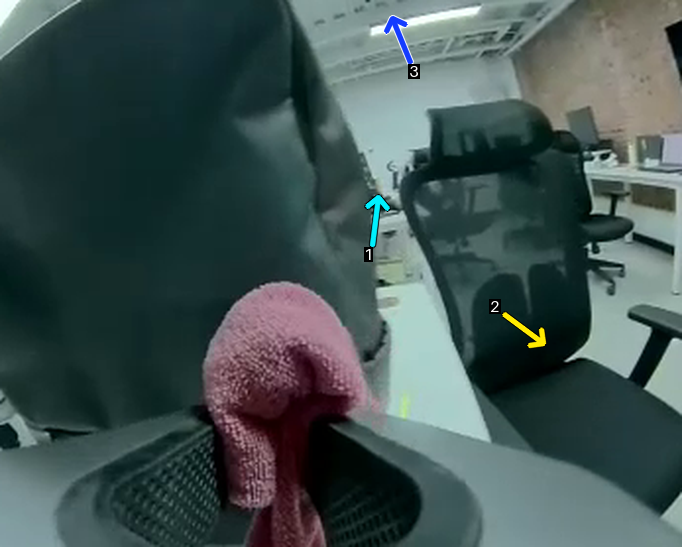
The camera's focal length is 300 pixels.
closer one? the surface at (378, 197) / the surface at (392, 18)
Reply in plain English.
The surface at (378, 197) is closer to the camera.
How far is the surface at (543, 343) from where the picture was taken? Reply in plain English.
Somewhere near 75.3 centimeters.
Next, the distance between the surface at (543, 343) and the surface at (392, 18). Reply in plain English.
Roughly 363.9 centimeters.
